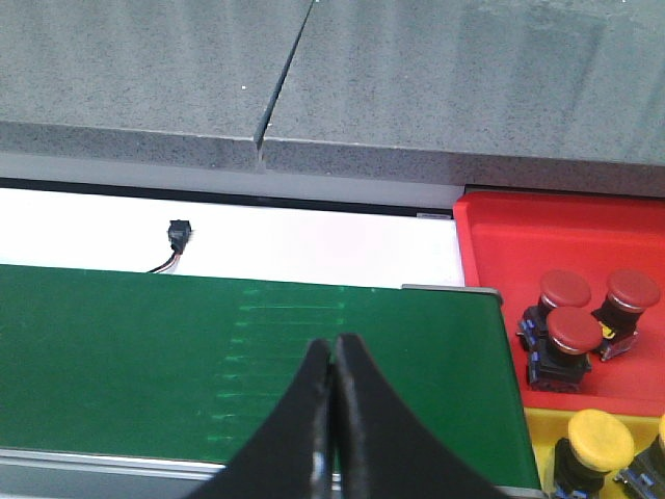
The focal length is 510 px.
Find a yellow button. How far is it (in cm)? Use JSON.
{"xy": [601, 441], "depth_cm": 30.8}
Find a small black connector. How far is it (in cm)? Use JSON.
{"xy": [179, 229], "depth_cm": 53.7}
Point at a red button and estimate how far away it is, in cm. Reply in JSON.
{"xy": [564, 288], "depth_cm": 39.6}
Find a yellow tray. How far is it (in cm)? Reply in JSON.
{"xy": [548, 423], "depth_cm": 37.4}
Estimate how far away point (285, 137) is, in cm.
52.1
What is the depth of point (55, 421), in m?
0.321
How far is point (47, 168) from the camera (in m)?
0.588
